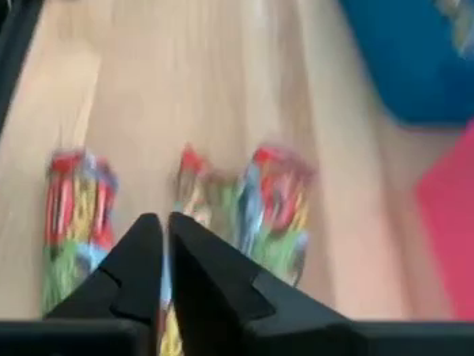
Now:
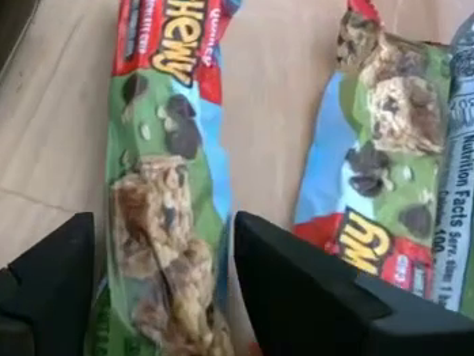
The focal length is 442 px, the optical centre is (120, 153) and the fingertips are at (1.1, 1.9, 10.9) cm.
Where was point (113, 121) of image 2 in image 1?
[47, 272]
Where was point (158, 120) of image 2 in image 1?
[70, 270]
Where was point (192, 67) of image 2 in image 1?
[89, 232]
